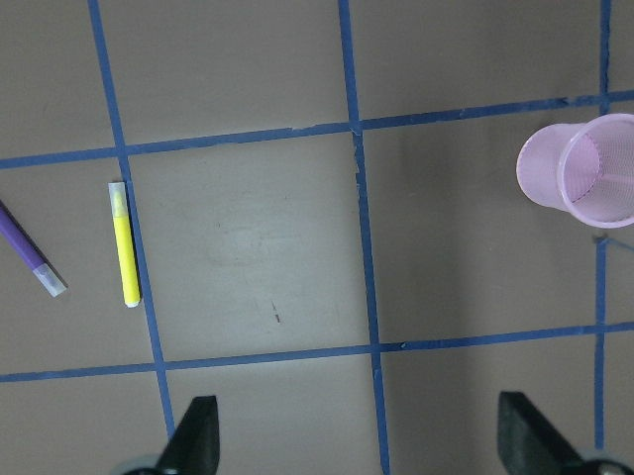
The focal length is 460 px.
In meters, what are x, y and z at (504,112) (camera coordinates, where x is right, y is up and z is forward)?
(0.181, 0.124, 0.449)

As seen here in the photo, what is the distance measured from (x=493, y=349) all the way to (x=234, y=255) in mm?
298

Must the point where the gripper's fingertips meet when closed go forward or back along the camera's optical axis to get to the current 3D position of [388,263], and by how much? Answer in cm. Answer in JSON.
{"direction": "forward", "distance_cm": 32.3}

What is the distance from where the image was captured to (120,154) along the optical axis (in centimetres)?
47.0

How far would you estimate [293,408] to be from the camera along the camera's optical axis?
520 millimetres

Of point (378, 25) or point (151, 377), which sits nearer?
point (378, 25)

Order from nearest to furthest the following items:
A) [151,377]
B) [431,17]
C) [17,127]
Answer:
[431,17] → [17,127] → [151,377]

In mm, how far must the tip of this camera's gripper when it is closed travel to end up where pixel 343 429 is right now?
397

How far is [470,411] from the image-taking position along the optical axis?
1.687 feet

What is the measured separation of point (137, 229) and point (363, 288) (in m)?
0.25

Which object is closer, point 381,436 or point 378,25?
point 378,25

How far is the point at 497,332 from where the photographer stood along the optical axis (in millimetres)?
495

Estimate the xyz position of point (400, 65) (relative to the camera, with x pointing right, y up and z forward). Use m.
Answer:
(0.078, 0.168, 0.444)

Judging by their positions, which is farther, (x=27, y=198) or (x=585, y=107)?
(x=27, y=198)

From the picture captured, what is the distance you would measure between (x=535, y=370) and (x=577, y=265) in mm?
123

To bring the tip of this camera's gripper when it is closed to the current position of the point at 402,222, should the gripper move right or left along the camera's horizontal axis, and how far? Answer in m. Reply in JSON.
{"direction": "right", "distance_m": 0.073}

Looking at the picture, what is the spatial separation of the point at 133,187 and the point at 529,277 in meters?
0.42

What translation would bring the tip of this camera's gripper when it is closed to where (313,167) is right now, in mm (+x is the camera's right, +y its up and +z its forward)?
(-19, 130, 306)

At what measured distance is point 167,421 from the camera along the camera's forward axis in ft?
1.73

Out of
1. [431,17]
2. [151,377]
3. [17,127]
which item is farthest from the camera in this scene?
[151,377]

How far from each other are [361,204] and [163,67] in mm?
237

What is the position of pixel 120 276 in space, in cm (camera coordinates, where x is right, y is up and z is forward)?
(-21.5, -4.0, 49.5)

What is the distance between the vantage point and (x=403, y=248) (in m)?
0.48

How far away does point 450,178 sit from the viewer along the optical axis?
1.522ft

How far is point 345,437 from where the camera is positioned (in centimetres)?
52.5

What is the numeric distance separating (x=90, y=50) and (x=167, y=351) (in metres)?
0.32

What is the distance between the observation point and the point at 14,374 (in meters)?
0.52
